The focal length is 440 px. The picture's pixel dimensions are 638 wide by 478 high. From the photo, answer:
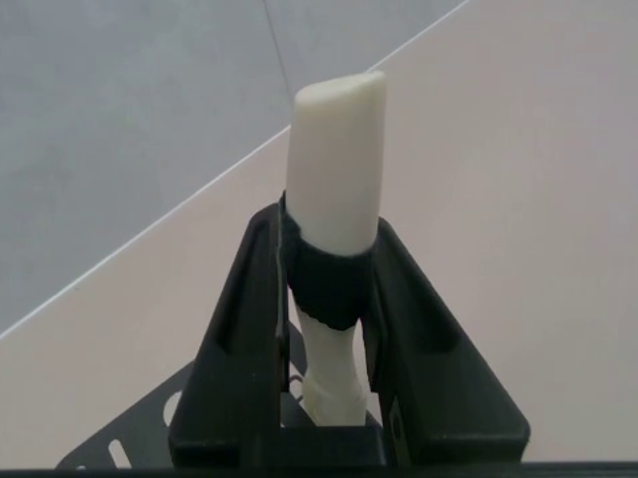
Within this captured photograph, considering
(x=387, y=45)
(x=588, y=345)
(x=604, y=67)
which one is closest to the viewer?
(x=588, y=345)

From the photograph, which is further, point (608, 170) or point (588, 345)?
point (608, 170)

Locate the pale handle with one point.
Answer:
(334,158)

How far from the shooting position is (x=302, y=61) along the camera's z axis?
672 millimetres

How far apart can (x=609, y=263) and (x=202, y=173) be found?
516 mm

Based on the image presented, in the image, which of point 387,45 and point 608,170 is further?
point 387,45

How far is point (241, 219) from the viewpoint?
61.1cm

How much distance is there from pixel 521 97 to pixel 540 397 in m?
0.394

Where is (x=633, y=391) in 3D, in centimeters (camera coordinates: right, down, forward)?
(26.0, 12.6, 37.1)

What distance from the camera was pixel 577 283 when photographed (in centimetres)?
45.4

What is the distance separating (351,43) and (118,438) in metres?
0.702

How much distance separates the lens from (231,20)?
1.841ft

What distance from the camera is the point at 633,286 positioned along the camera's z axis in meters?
0.441

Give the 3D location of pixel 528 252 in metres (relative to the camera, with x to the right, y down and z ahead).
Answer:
(0.230, 0.015, 0.491)

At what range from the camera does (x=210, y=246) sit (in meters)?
0.595

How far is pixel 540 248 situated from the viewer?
1.618ft

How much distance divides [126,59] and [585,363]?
0.568m

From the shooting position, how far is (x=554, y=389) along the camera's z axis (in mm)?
381
